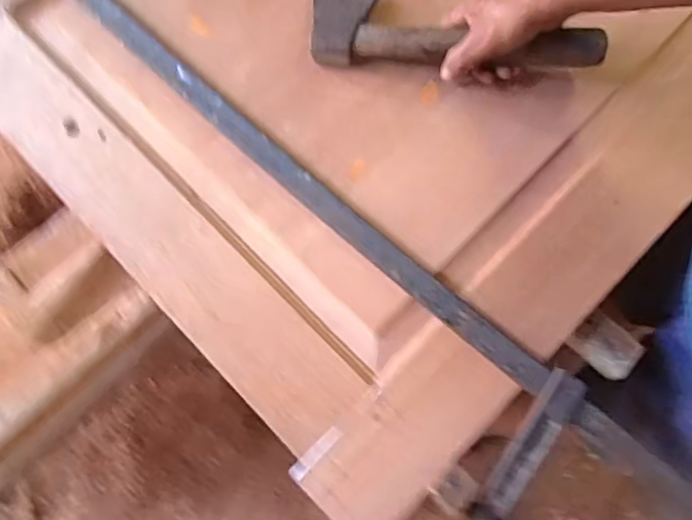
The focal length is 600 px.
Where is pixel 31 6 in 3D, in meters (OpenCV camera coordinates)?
(-0.372, -0.301, 0.699)

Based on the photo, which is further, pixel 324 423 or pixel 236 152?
pixel 236 152

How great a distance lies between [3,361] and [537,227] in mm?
595

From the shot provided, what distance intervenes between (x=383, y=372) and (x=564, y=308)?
0.631ft

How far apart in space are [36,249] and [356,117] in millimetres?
406

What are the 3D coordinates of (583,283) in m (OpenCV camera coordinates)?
(0.241, 0.023, 0.606)

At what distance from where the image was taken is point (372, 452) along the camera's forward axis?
22.42 inches

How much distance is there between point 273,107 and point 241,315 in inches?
9.30

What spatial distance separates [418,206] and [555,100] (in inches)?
7.48

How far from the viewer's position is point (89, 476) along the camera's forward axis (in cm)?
122.9

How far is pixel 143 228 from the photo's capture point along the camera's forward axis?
0.623 m

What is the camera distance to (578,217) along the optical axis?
0.628 meters

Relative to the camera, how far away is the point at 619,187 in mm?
634

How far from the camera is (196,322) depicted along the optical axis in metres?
0.602

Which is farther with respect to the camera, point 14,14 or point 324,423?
point 14,14

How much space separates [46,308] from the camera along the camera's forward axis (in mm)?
677

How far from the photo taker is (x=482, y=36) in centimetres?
59.3

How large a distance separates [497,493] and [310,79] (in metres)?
0.473

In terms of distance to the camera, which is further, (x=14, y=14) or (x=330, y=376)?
(x=14, y=14)

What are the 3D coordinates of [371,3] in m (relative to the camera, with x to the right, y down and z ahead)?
(0.029, -0.295, 0.678)

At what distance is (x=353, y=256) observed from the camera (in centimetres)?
62.1
